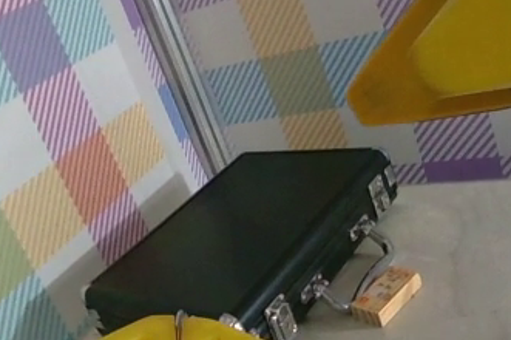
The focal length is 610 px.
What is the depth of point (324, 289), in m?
0.526
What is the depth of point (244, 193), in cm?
66.7
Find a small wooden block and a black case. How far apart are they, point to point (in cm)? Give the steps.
Small wooden block: at (397, 285), depth: about 51.0 cm
Black case: at (236, 255), depth: about 55.1 cm
Difference in the image plane: about 13.3 cm
Depth difference = 55.1 - 51.0 = 4.1 cm
Distance = sqrt(difference in the image plane^2 + depth difference^2) = sqrt(13.3^2 + 4.1^2) = 13.9 cm
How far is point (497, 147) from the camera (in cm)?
69.1
